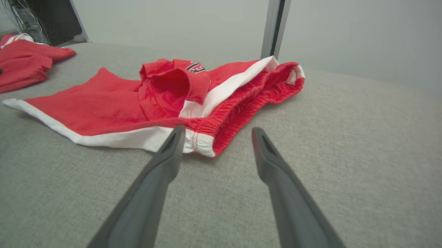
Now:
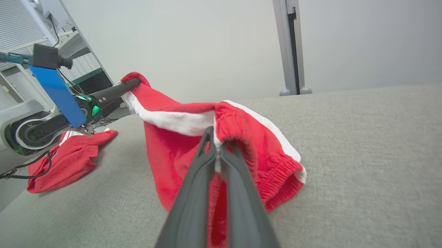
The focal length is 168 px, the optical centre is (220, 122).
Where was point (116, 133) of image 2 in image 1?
[74, 53]
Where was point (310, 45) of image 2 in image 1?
[293, 25]
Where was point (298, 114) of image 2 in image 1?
hidden
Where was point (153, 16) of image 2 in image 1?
out of view
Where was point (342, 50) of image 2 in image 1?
[318, 39]
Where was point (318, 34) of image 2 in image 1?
[303, 17]
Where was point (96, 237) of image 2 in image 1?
[48, 137]
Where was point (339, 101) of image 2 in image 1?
[304, 73]
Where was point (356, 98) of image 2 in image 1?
[318, 74]
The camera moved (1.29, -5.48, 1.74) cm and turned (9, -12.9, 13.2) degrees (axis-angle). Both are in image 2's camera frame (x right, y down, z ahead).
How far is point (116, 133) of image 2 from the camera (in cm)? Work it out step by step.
In image 1: (74, 53)
Lens distortion: too large to triangulate
Depth ≈ 45.6 cm
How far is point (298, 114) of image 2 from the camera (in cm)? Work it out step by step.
In image 1: hidden, so can't triangulate
Depth ≈ 27.6 cm
